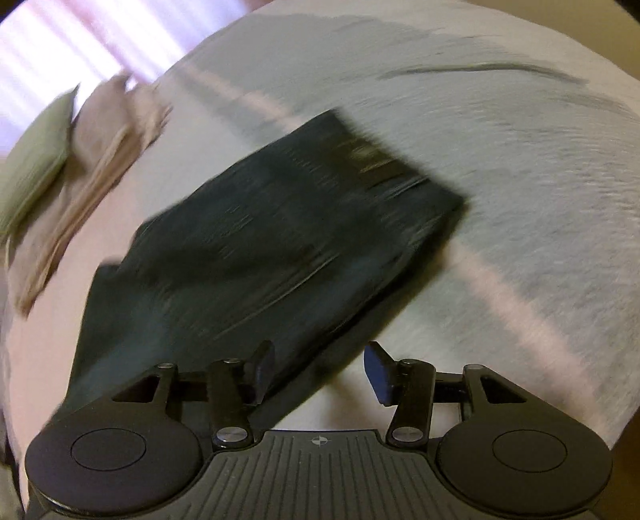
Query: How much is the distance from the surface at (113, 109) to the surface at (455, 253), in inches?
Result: 28.6in.
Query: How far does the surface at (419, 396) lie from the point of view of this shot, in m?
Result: 0.071m.
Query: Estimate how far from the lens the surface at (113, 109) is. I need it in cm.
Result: 48.9cm.
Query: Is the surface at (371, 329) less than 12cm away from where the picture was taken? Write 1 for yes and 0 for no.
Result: 0
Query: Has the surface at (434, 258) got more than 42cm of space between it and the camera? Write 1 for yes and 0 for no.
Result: 0
